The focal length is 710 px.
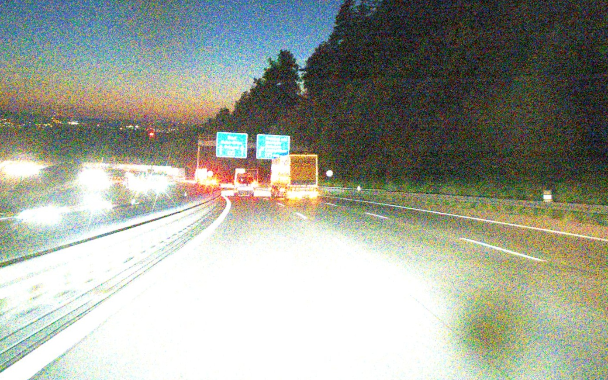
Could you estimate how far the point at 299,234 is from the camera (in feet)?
72.9

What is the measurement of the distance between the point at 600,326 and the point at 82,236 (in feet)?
21.9

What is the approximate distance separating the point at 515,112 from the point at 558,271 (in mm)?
33238

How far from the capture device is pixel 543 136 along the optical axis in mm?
38460

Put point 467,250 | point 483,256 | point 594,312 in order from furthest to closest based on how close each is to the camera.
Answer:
1. point 467,250
2. point 483,256
3. point 594,312

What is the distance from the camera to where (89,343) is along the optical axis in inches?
271

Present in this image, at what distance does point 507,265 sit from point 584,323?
18.7 ft

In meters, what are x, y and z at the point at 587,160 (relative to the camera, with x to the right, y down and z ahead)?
(13.96, -1.39, 34.72)

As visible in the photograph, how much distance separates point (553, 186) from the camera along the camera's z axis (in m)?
37.9

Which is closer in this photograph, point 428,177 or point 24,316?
point 24,316

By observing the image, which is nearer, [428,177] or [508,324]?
[508,324]

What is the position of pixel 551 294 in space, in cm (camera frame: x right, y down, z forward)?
(356, 142, 1013)

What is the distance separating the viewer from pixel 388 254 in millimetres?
15753

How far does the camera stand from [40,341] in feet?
23.5

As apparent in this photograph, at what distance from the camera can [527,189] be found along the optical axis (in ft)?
133

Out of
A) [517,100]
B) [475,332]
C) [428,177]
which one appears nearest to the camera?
[475,332]

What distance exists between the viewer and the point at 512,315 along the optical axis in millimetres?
8436

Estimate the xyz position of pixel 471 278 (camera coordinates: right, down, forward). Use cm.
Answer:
(279, 141, 1181)

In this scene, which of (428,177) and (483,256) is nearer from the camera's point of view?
(483,256)

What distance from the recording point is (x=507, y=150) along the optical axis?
43433 millimetres

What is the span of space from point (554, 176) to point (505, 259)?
2524 cm

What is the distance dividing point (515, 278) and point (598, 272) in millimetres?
1918

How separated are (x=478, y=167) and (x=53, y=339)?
4663cm
